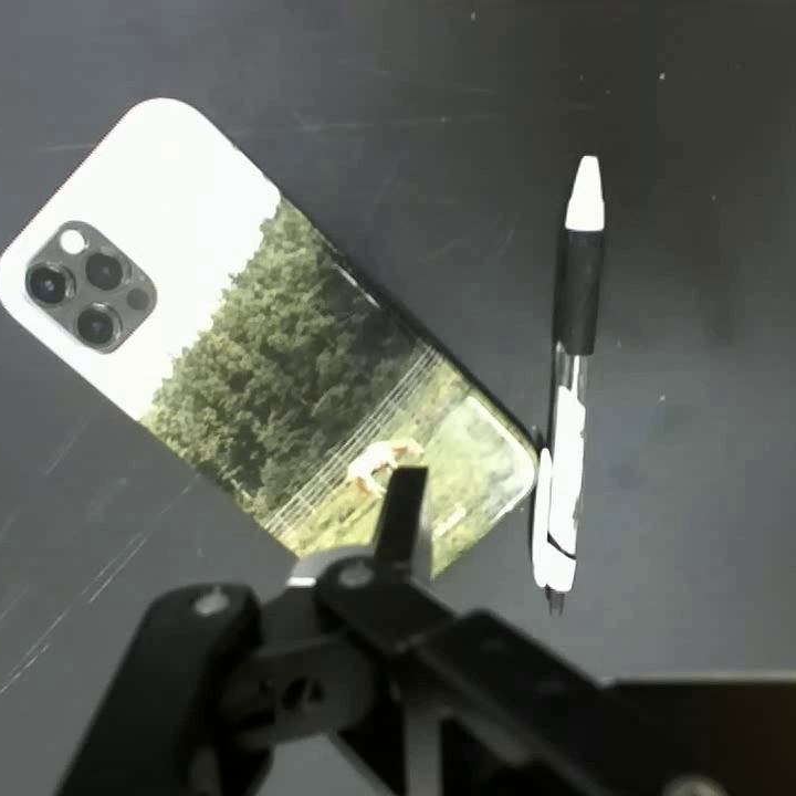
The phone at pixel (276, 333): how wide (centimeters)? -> 7.3 centimeters or so.
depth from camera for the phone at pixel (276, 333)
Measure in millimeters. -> I'd say 224 millimeters.
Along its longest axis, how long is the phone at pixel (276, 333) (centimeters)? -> Maybe 15.1 centimeters.
